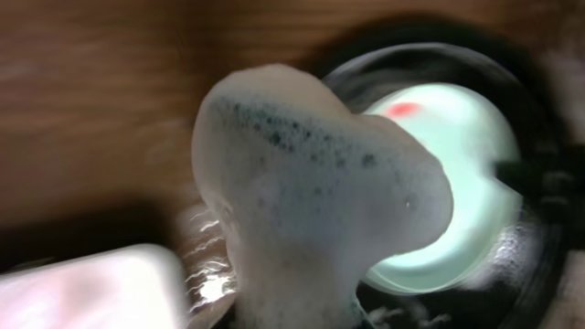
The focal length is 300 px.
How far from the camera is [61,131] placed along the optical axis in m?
0.209

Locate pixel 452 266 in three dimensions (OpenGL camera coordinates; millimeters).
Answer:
(165, -106, -307)

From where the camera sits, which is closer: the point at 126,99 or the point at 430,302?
the point at 126,99

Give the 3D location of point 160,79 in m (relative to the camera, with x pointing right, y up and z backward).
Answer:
(-0.101, 0.065, -0.223)

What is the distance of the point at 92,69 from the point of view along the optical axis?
21.1cm

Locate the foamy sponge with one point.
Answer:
(311, 183)

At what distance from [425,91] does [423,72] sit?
1.8cm

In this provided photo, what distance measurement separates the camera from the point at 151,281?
0.747ft

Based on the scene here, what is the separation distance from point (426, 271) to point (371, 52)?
0.221m

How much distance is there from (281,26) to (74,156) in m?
0.186

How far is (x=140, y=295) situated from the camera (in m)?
0.226

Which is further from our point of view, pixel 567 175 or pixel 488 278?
pixel 488 278

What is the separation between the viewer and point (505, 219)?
318mm

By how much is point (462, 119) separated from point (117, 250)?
0.325m

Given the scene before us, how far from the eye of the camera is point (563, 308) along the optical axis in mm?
352

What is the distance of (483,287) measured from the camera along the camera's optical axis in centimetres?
31.9

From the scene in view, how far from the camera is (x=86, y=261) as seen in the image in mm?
209
